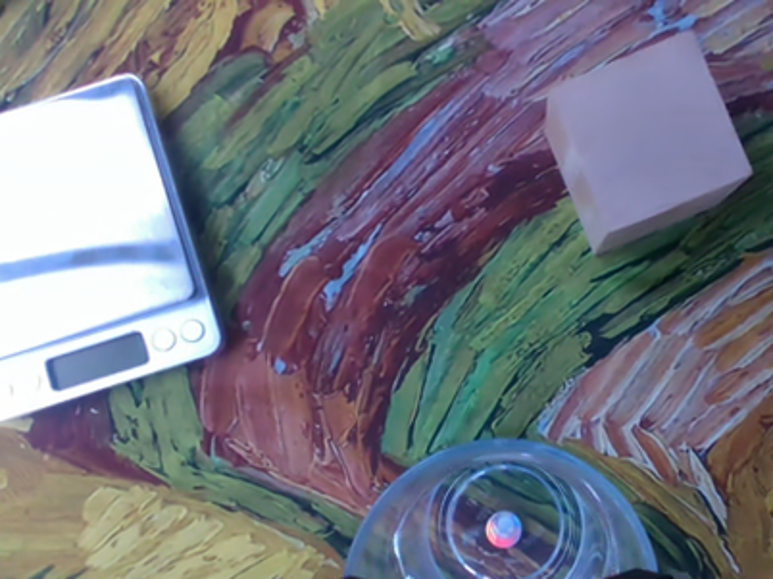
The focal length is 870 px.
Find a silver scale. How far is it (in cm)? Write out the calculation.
Location: (77, 291)
Endpoints: (19, 107), (107, 388)
Apparent size = √((107 - 19)² + (388 - 107)²) = 294 px
True size ≈ 12.5 cm
Depth = focal length × true size / apparent size = 870 × 12.5 / 294 = 37.0 cm
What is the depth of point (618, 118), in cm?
32.1
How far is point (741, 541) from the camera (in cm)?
37.1
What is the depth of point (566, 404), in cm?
37.4
